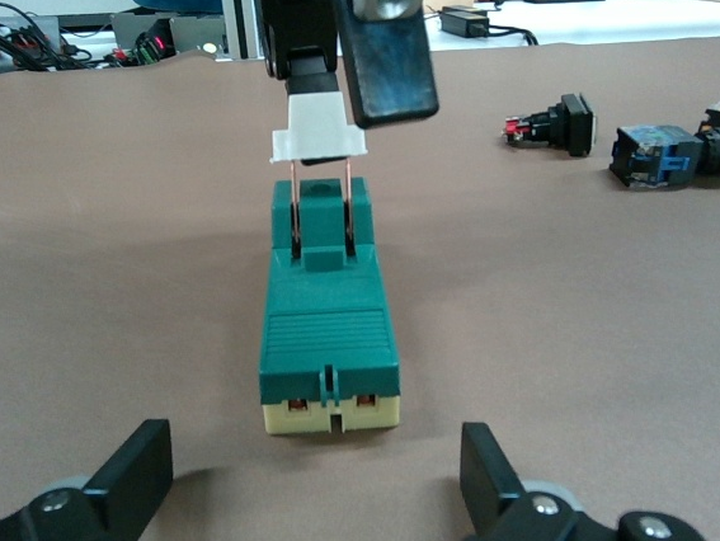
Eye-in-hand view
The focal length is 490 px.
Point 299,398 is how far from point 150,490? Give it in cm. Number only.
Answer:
4.8
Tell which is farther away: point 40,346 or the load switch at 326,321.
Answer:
point 40,346
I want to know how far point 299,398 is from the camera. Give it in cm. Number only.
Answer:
15.1
